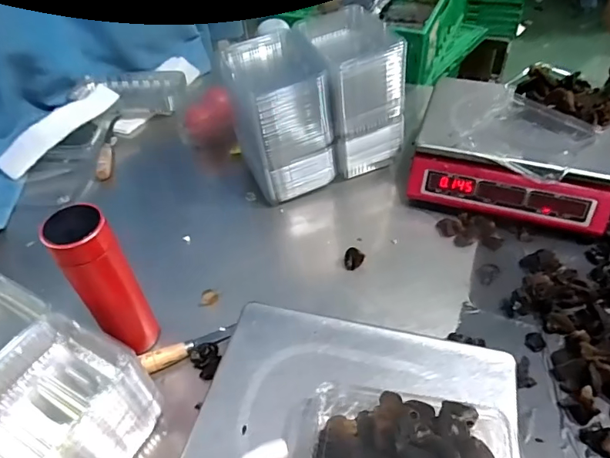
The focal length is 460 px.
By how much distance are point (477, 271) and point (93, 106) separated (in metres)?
0.797

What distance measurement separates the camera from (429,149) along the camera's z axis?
725 millimetres

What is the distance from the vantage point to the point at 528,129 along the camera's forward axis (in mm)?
728

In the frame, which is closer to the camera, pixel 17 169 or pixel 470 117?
pixel 470 117

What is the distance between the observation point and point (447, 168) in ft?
2.369

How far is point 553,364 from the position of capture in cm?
57.3

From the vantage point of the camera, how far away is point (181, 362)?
1.969ft

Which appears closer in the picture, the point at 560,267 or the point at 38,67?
the point at 560,267

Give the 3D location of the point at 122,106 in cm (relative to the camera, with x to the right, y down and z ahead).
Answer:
(-39.5, -26.7, 100.5)

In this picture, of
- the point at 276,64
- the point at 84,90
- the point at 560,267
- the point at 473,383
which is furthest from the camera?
the point at 84,90

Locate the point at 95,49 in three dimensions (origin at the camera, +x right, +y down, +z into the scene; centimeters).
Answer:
(-47.5, -40.5, 104.7)

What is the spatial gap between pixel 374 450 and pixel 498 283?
369 millimetres

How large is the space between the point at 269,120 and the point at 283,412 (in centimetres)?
41.1

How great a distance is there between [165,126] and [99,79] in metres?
0.211

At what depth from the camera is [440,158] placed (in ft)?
2.361

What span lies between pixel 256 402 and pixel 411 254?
359 millimetres

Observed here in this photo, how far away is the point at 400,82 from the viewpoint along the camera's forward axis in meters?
0.729

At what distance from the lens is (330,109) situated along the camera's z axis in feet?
2.350

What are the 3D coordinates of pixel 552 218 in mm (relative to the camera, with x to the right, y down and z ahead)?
(374, -16, 698)

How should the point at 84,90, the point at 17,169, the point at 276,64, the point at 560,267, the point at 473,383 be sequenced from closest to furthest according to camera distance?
the point at 473,383
the point at 560,267
the point at 276,64
the point at 17,169
the point at 84,90

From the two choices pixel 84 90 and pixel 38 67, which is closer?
pixel 38 67

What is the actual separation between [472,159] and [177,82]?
25.68 inches

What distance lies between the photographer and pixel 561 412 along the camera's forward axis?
0.536 meters
